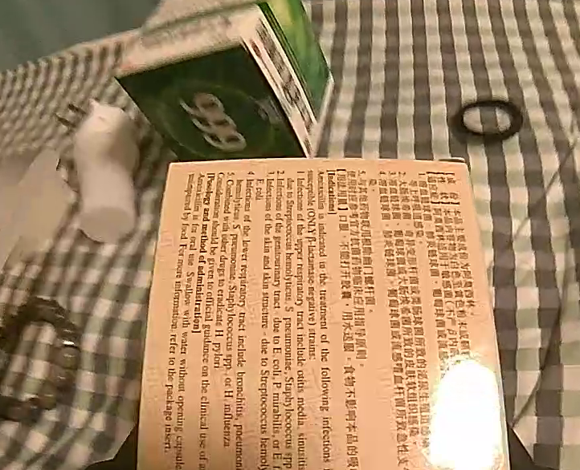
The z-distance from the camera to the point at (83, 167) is 28cm.
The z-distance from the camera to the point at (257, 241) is 10cm.
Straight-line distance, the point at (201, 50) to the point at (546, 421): 20cm.
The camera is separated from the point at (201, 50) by 20cm.
